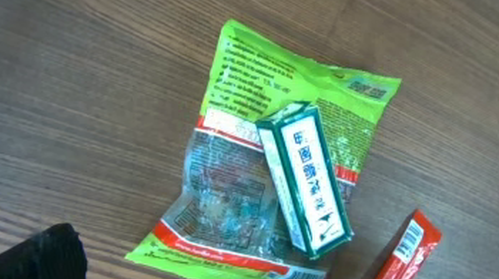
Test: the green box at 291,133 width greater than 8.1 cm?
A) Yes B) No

B

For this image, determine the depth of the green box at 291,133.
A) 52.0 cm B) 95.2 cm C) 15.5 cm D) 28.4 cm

D

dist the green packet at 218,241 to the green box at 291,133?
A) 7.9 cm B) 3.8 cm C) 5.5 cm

A

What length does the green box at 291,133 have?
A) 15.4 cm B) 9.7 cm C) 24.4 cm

B

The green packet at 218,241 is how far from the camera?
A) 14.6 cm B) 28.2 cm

B

